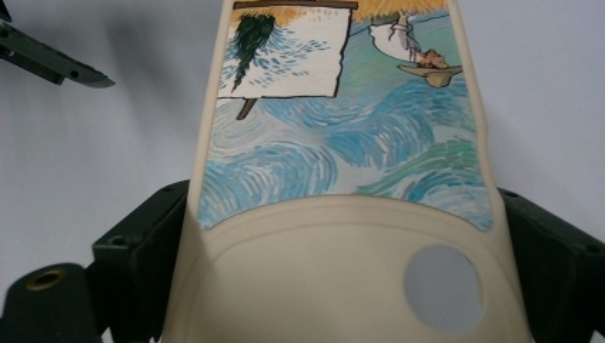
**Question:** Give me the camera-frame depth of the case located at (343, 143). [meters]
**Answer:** 0.07

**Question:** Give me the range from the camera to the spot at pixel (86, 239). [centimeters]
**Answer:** 19

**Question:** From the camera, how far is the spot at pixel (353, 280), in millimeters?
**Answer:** 62

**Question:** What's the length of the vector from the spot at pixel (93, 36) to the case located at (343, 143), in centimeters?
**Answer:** 29

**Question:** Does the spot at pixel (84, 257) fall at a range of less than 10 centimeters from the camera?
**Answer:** no

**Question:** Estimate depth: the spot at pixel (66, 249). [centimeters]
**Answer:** 19

